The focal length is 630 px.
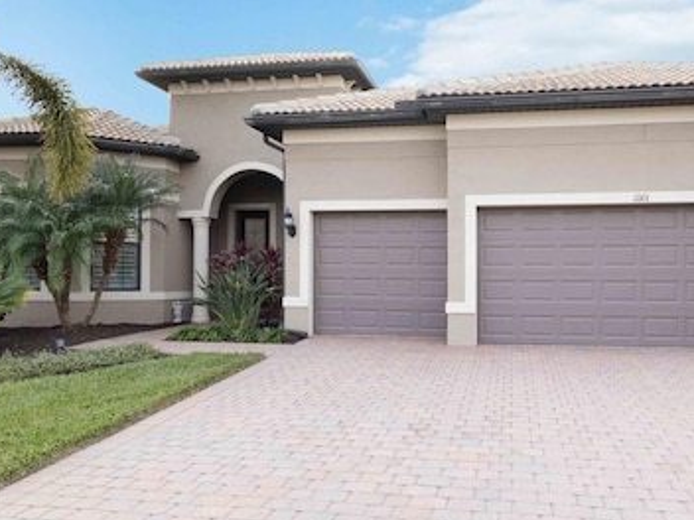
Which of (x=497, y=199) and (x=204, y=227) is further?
(x=204, y=227)

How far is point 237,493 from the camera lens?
4.49m

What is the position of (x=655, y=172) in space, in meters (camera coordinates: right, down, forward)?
(5.36, -1.52, 10.44)

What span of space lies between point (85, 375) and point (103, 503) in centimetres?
492

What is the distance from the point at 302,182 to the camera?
12.8 m

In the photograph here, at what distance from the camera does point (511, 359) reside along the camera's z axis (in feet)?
31.8

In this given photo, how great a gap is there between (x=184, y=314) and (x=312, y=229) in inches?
206

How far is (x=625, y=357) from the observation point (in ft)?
31.5

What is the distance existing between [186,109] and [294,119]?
5.97m

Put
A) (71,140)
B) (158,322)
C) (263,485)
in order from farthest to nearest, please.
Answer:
(158,322)
(71,140)
(263,485)

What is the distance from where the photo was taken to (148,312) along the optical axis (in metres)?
15.6

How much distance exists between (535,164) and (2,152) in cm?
1230

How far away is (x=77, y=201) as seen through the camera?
13.4 meters

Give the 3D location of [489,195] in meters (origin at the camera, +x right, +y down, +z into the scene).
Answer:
(2.61, -1.15, 11.21)

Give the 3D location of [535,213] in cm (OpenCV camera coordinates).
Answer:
(345, -84, 1119)

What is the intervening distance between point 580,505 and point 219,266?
36.1ft

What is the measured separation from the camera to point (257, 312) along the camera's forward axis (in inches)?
507

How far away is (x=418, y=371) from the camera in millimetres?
8976

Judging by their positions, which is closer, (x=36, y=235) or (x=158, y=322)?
(x=36, y=235)

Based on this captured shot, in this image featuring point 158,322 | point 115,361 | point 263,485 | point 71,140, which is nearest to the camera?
point 263,485

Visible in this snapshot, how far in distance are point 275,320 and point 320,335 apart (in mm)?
2399

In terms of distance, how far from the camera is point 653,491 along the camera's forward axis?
166 inches

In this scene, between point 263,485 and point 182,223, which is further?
point 182,223
